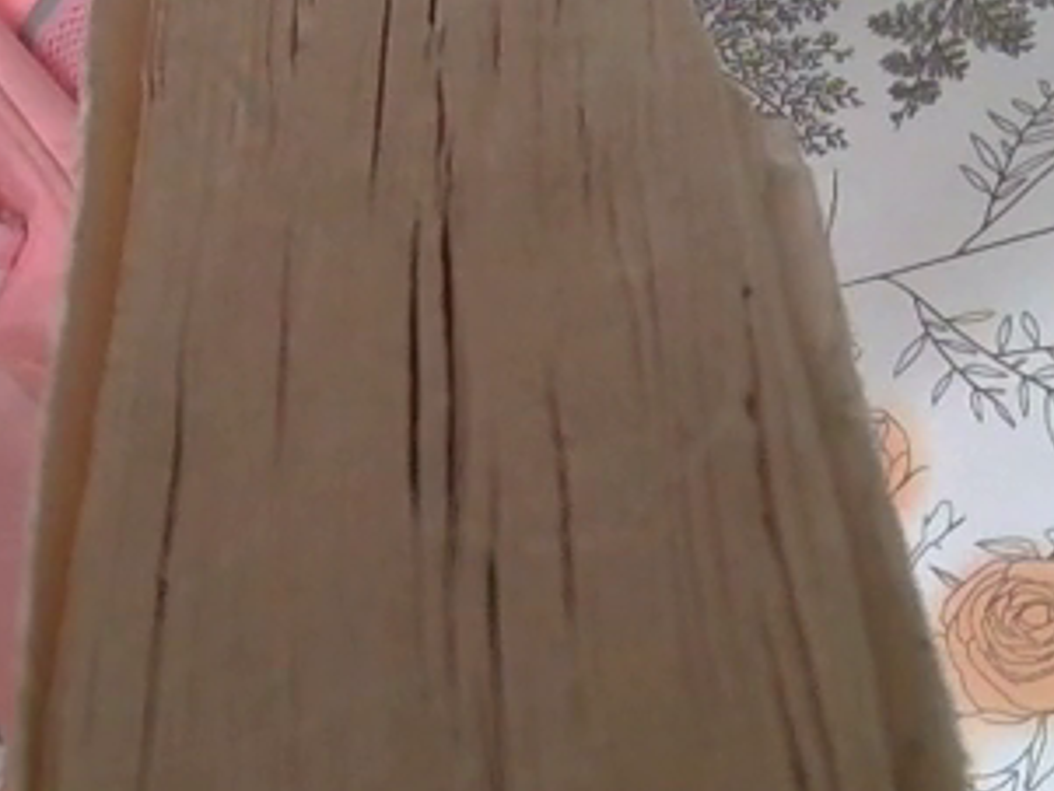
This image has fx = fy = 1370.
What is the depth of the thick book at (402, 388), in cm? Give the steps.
Real size ≈ 4.4 cm
Edge pixels: (57, 388), (859, 388)
Size in the image = 859 - 57 = 802 px
Distance from the camera = focal length × real size / size in the image = 1370 × 4.4 / 802 = 7.5 cm
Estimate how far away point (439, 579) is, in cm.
7.0
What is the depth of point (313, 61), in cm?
8.4
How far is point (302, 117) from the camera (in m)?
0.08
